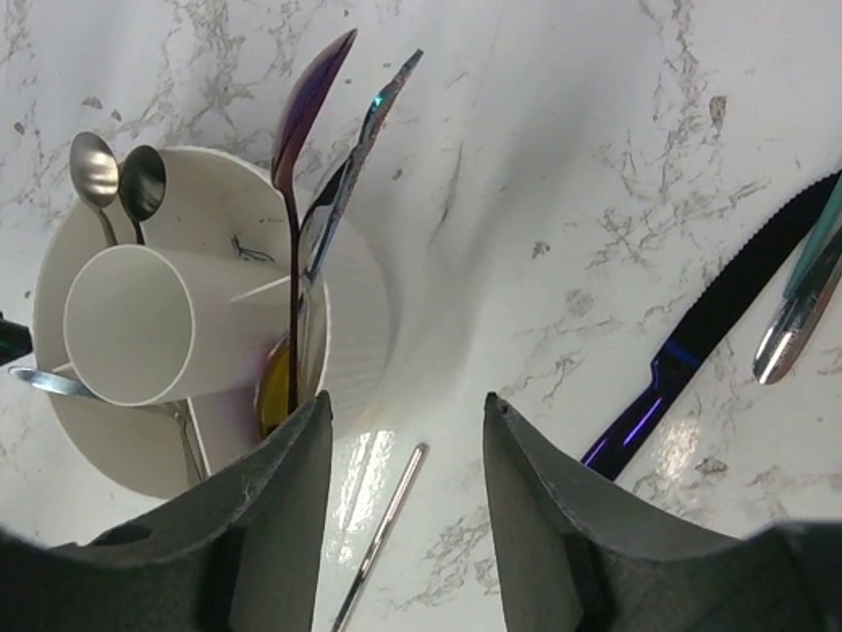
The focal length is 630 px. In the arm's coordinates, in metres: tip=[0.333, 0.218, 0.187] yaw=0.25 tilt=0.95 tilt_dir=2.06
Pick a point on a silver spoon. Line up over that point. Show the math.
Silver spoon: at (91, 160)
Going straight down, the gripper lands at: (516, 381)
Gap right in the image ≈ -0.165 m
Gap up in the image ≈ 0.098 m
Image right, in the arm's axes = (cos(yaw), sin(yaw)) = (cos(0.25), sin(0.25)) = (0.969, 0.247)
Image up, in the arm's axes = (-sin(yaw), cos(yaw)) = (-0.247, 0.969)
Move = gap right × image right + gap up × image up = -0.165 × (0.969, 0.247) + 0.098 × (-0.247, 0.969) = (-0.184, 0.054) m
New position = tip + move = (0.333, 0.218) + (-0.184, 0.054) = (0.149, 0.272) m
Length of the move = √((-0.184)² + 0.054²) = 0.192 m
Lined up before moving (within 0.02 m)? 0.192 ≥ 0.02, so no
